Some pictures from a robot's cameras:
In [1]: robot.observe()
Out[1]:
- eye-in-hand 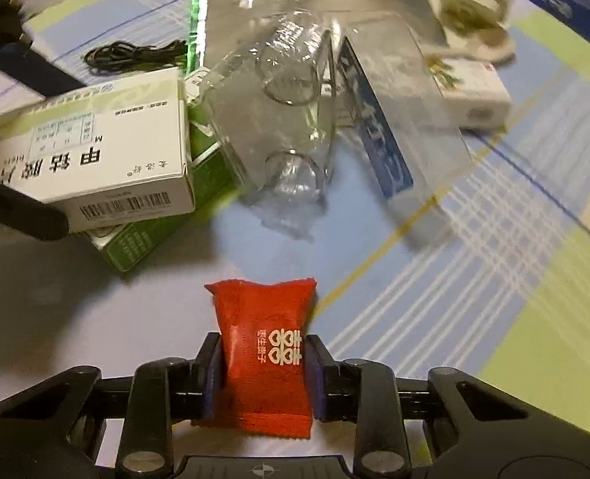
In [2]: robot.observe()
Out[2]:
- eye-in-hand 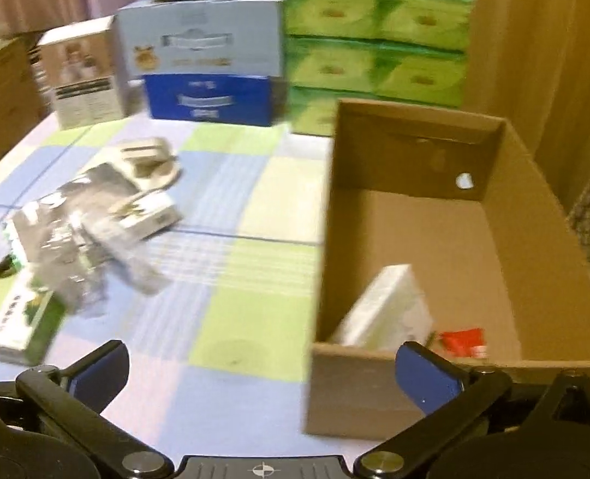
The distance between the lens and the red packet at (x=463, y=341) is 33.5 centimetres.
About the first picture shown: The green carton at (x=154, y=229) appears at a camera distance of 17.5 centimetres.
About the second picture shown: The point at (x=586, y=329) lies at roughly 23.9 centimetres from the camera.
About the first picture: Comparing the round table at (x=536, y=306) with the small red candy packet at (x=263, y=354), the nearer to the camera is the small red candy packet.
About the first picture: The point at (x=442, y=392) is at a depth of 7.8 centimetres.
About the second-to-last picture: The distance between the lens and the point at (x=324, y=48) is 16.0 centimetres.
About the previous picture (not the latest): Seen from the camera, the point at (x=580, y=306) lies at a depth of 17.6 centimetres.
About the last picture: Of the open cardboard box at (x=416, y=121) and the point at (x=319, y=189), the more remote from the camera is the point at (x=319, y=189).
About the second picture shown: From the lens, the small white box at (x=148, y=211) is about 45.1 centimetres away.
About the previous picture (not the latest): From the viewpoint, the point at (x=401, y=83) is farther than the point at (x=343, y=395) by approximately 5.8 centimetres.
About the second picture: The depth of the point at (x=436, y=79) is 51.3 centimetres.
